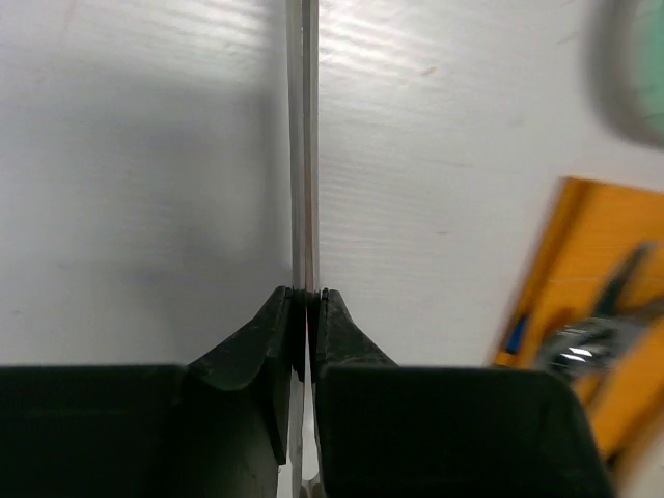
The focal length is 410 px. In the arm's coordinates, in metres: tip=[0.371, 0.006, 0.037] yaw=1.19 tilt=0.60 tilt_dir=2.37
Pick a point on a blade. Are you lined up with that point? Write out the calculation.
Blade: at (303, 156)
Going straight down, the gripper lands at: (309, 298)
Gap right in the image ~ 0.003 m
Gap up in the image ~ 0.049 m
Image right, in the arm's axes = (cos(yaw), sin(yaw)) = (cos(1.19), sin(1.19)) = (0.372, 0.928)
Image up, in the arm's axes = (-sin(yaw), cos(yaw)) = (-0.928, 0.372)
Move = gap right * image right + gap up * image up = 0.003 * (0.372, 0.928) + 0.049 * (-0.928, 0.372) = (-0.044, 0.021) m
Target = tip + move = (0.371, 0.006) + (-0.044, 0.021) = (0.327, 0.027) m
Length of the move = sqrt((-0.044)**2 + 0.021**2) = 0.049 m
Lined up (within 0.02 m)? 0.049 >= 0.02, so no
